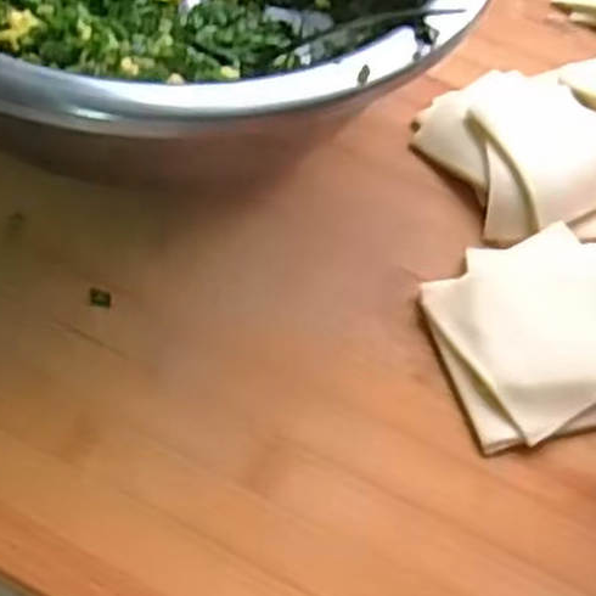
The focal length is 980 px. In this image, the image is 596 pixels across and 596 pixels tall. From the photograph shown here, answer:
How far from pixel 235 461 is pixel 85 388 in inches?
2.30

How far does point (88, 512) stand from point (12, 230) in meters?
0.114

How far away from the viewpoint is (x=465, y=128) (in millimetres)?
417

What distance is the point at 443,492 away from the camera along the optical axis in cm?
33.8

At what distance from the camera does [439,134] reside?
0.419 m

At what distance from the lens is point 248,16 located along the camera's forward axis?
0.438 metres

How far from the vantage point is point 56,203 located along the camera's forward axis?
376mm

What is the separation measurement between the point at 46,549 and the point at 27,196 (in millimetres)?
137

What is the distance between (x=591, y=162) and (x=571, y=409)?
109mm

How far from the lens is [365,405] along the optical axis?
35.3cm

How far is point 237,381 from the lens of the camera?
35.3 cm

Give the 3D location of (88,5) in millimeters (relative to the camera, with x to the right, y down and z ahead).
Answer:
(-83, -115, 372)

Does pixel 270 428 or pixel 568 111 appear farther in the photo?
pixel 568 111

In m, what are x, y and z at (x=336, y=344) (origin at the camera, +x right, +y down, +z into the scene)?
(0.014, 0.017, 0.365)

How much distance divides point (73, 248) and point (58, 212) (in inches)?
0.70

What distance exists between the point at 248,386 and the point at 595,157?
0.173 meters

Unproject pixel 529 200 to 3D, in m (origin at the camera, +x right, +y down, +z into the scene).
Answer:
(0.092, -0.040, 0.394)

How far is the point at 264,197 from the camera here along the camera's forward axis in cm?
39.4

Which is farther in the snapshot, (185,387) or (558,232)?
(558,232)

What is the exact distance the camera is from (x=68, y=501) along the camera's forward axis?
0.320 m
